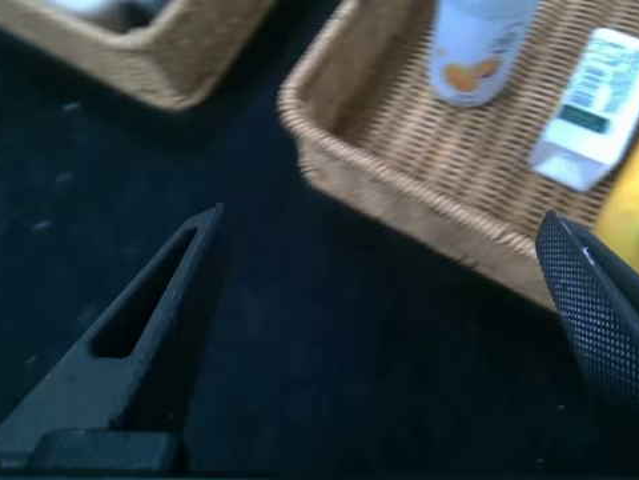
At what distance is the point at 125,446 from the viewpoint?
6.3cm

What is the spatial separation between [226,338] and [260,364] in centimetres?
2.6

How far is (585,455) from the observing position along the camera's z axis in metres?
0.219

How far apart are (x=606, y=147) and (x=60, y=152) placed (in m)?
0.346

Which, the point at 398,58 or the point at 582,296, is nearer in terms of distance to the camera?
the point at 582,296

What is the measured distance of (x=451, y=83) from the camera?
0.255 metres

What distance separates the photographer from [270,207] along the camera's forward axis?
0.283 m

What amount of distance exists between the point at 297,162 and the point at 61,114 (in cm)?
17.9

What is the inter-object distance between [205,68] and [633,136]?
0.285 metres

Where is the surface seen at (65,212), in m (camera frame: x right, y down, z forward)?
(-0.169, -0.018, 0.301)

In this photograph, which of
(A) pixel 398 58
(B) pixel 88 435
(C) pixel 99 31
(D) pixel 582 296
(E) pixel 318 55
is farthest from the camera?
(A) pixel 398 58

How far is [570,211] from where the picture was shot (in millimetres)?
254

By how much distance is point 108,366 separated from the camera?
7.8cm

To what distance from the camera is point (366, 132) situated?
11.22 inches

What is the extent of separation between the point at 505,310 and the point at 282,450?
149mm

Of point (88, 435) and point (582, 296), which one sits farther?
point (582, 296)

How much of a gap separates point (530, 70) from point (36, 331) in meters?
0.363

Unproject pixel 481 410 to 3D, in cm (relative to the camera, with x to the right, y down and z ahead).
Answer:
(9.0, 9.4, 23.2)

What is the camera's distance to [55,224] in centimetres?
29.9

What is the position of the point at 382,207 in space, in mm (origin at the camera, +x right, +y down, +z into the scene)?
(37, -19, 250)

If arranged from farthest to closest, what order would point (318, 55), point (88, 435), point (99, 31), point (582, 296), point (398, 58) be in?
point (398, 58)
point (99, 31)
point (318, 55)
point (582, 296)
point (88, 435)

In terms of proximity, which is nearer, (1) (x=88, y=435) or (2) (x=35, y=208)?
(1) (x=88, y=435)

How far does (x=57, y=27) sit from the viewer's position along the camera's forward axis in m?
0.280
